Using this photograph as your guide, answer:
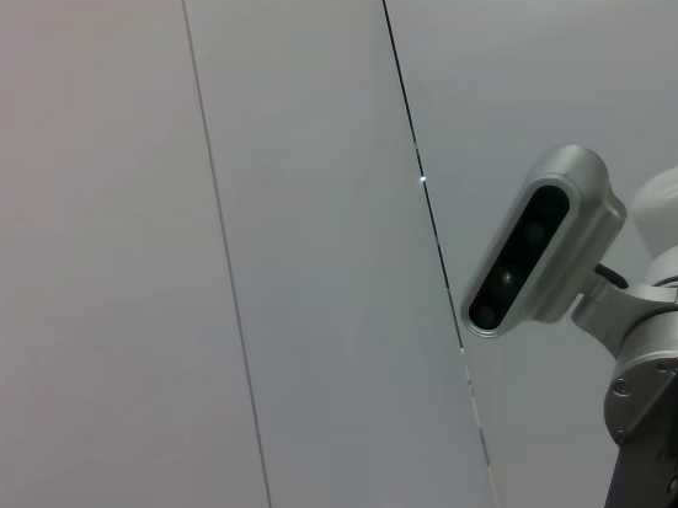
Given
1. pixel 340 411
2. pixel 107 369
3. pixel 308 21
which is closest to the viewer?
pixel 107 369

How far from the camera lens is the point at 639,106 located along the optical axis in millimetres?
810

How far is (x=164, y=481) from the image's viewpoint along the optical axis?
486 millimetres

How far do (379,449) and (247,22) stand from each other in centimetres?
41.9

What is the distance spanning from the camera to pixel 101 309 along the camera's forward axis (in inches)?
18.74

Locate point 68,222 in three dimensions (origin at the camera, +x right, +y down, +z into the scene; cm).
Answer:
(-17.0, -2.0, 47.0)

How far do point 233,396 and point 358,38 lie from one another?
1.628 feet

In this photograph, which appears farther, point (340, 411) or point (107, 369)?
point (340, 411)

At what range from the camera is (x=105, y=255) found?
1.601 feet

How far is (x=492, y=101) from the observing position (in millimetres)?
889

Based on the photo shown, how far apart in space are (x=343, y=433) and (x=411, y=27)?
0.527 meters

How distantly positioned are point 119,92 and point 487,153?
493 millimetres

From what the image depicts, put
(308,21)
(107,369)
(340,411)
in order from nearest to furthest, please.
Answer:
(107,369), (340,411), (308,21)

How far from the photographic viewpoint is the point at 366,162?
2.711 feet

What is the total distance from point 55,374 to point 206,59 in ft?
1.003

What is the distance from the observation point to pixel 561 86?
0.848 m

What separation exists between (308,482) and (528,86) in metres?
0.517

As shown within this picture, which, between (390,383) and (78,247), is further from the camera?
(390,383)

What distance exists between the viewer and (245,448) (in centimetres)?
55.8

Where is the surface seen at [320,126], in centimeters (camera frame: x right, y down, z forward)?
(-1.9, -13.1, 76.3)

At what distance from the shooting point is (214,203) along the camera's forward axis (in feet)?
1.948

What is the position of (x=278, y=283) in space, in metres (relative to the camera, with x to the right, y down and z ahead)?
(-0.052, 0.025, 0.640)

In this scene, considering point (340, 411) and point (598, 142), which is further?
point (598, 142)
